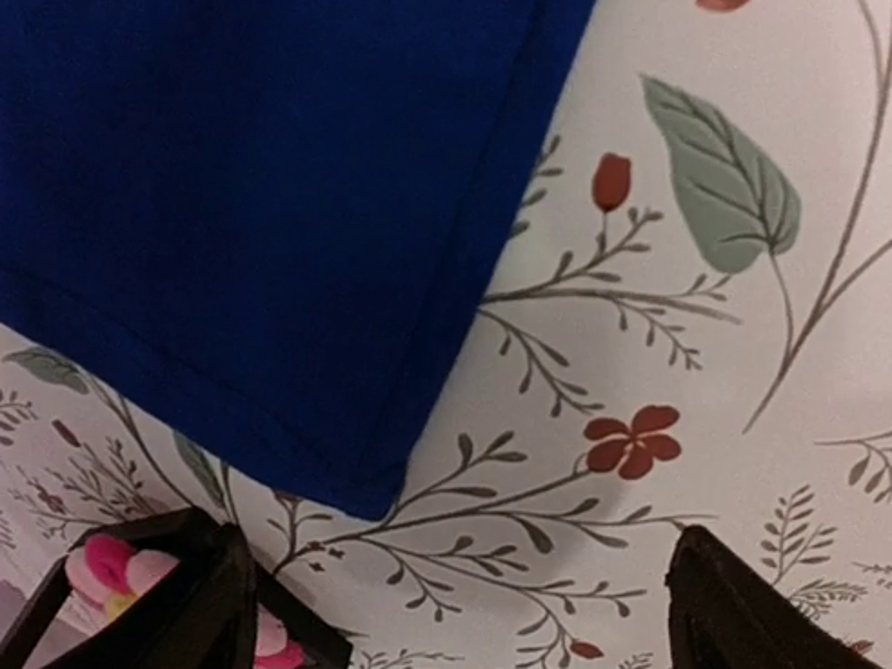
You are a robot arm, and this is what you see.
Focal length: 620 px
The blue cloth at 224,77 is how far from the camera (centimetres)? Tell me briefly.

About 8.7 centimeters.

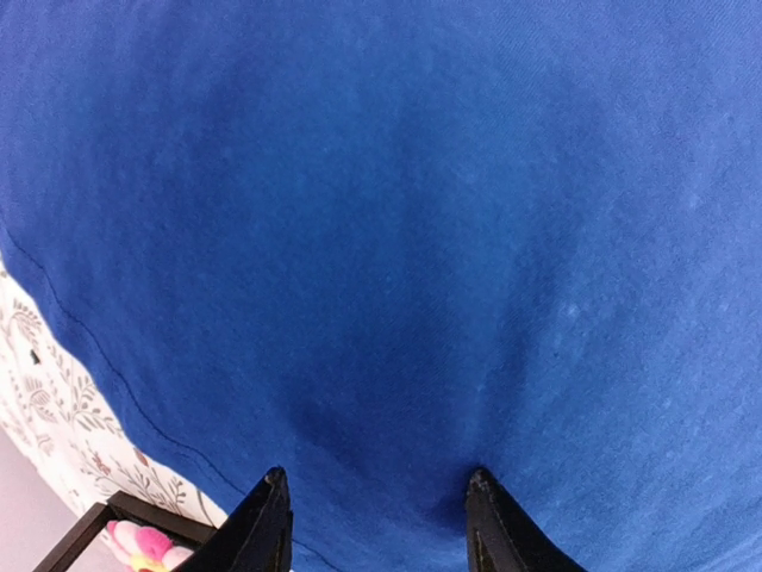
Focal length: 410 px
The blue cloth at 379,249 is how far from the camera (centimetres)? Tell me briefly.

About 8.0 centimeters.

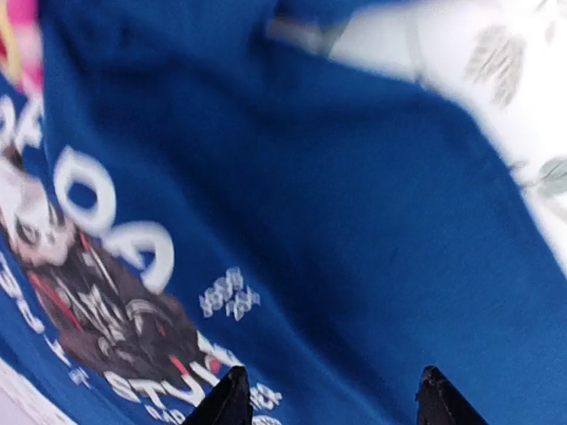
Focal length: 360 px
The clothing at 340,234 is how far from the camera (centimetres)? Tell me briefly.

About 13.0 centimeters.

